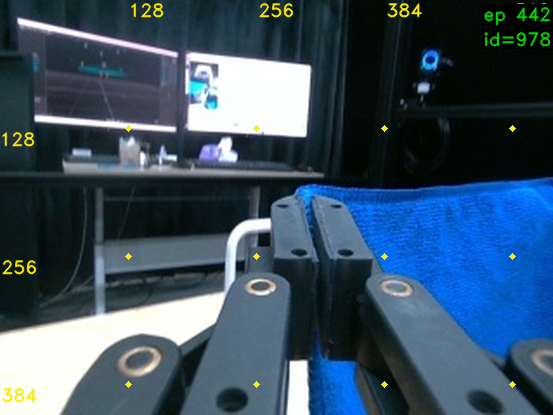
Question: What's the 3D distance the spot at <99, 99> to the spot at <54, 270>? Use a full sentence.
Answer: The segment joining the spot at <99, 99> and the spot at <54, 270> has a length of 0.90 metres.

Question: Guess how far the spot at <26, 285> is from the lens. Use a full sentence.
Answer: Looking through the camera, the spot at <26, 285> is about 1.38 metres away.

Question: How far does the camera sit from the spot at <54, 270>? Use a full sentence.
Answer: Relative to the camera, the spot at <54, 270> sits at a depth of 1.81 metres.

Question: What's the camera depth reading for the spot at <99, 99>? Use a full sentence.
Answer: From where the picture was taken, the spot at <99, 99> is about 1.47 metres away.

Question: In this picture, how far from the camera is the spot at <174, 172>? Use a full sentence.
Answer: The distance from the camera to the spot at <174, 172> is 1.26 metres.

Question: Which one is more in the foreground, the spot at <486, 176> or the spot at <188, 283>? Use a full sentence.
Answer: When the spot at <486, 176> and the spot at <188, 283> are compared by distance to the camera, the closer is the spot at <486, 176>.

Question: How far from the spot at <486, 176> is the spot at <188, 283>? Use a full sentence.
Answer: The vector from the spot at <188, 283> to the spot at <486, 176> has a length of 1.60 metres.

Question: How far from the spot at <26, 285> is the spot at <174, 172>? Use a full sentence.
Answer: A straight line from the spot at <174, 172> to the spot at <26, 285> would be 0.74 metres long.

